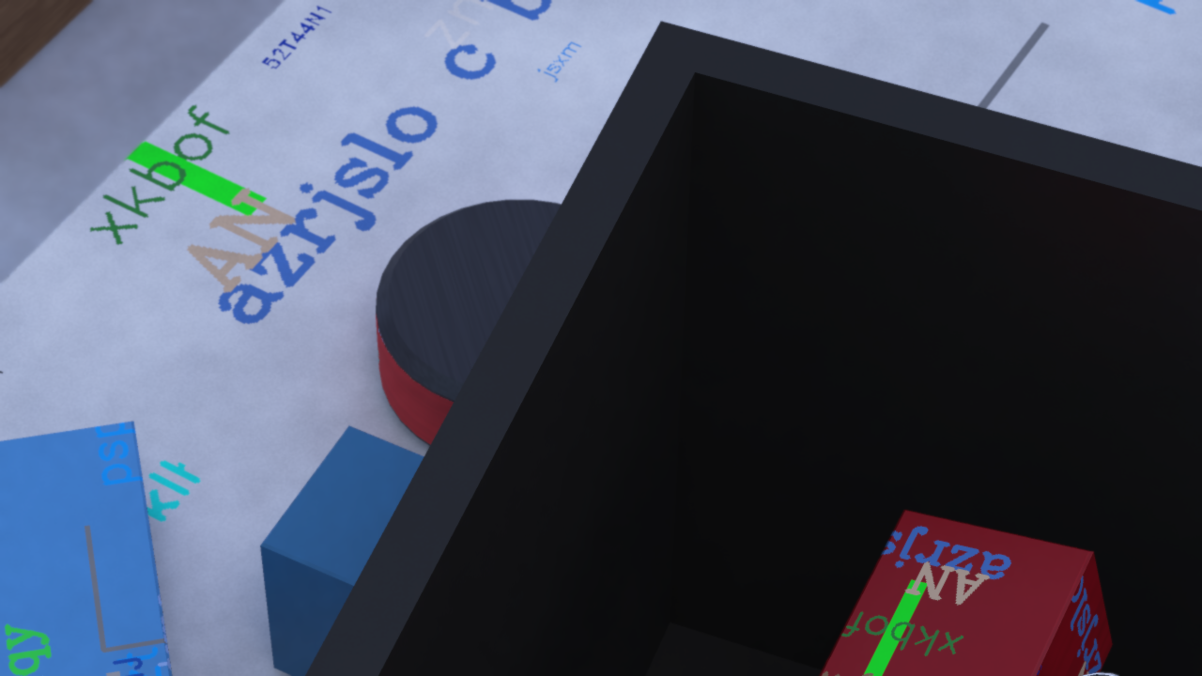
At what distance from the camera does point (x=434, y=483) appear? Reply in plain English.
The depth at point (x=434, y=483) is 26 inches.
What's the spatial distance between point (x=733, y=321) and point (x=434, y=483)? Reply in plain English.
Point (x=733, y=321) and point (x=434, y=483) sit about 6 inches from each other.
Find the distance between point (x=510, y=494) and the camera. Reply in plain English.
The depth of point (x=510, y=494) is 28 inches.
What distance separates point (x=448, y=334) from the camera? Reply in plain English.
The camera sees point (x=448, y=334) at a depth of 37 inches.
